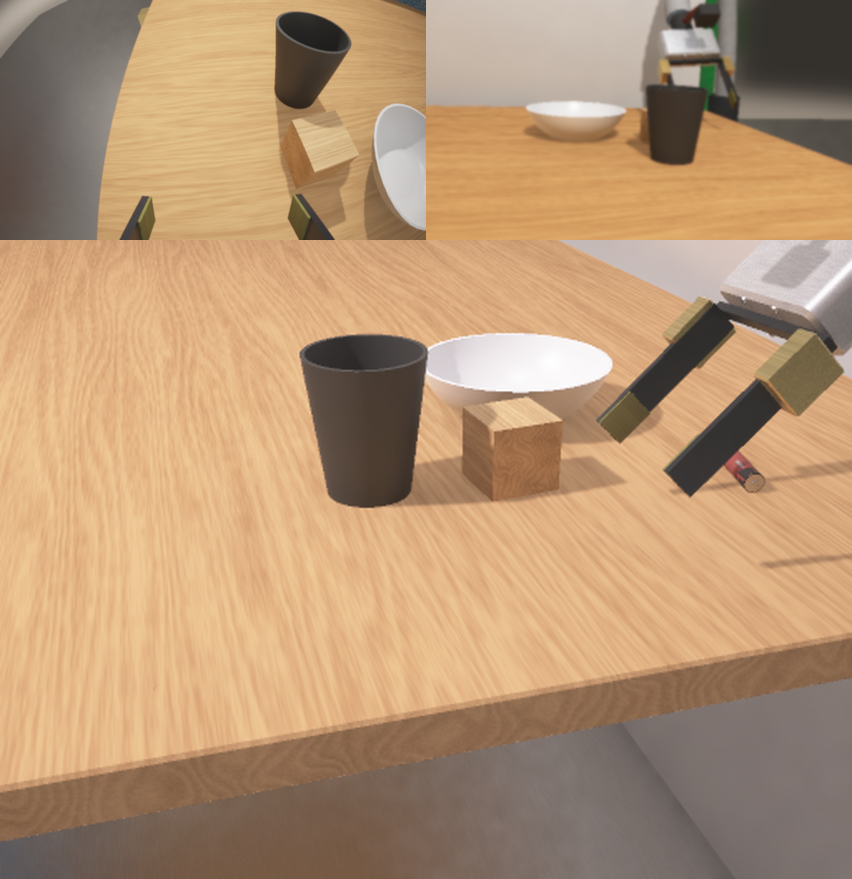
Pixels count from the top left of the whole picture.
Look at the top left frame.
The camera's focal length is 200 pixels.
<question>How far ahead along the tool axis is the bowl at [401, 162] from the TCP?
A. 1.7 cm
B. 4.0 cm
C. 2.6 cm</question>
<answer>B.</answer>
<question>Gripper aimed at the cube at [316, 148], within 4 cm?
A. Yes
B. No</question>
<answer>B.</answer>
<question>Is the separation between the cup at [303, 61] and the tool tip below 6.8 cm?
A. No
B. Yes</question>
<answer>A.</answer>
